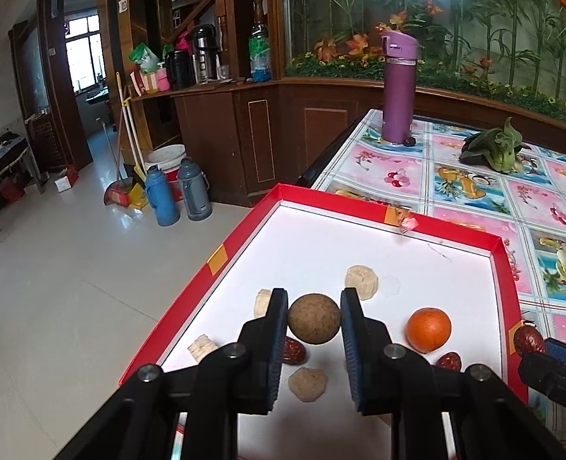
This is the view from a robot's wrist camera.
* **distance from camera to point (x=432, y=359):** 7in
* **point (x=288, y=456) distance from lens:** 5in
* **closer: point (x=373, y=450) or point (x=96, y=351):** point (x=373, y=450)
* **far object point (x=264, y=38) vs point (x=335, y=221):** point (x=264, y=38)
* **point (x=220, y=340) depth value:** 8in
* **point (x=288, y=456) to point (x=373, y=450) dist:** 2in
